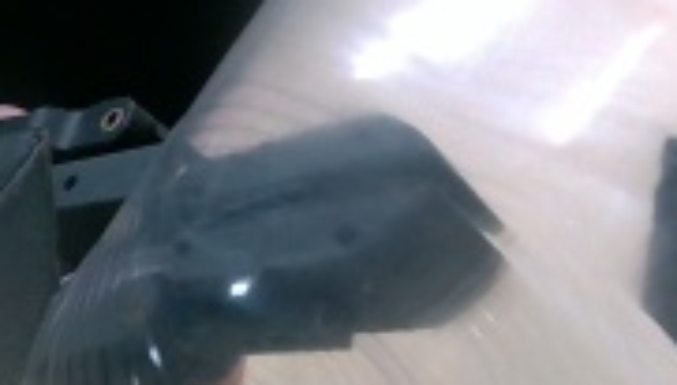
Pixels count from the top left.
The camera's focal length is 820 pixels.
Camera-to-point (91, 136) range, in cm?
14.7
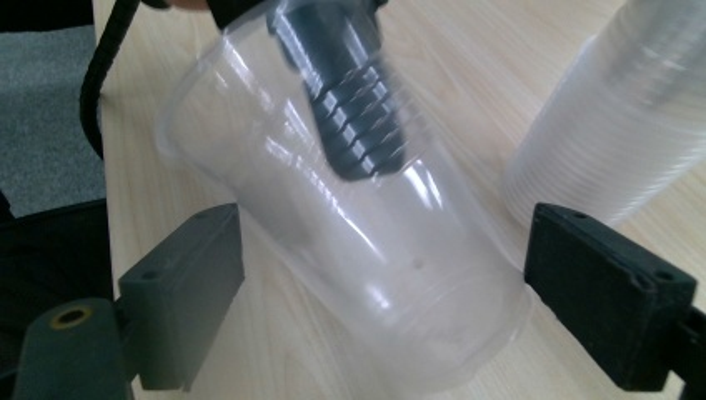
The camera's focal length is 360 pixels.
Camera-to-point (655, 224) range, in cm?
22.9
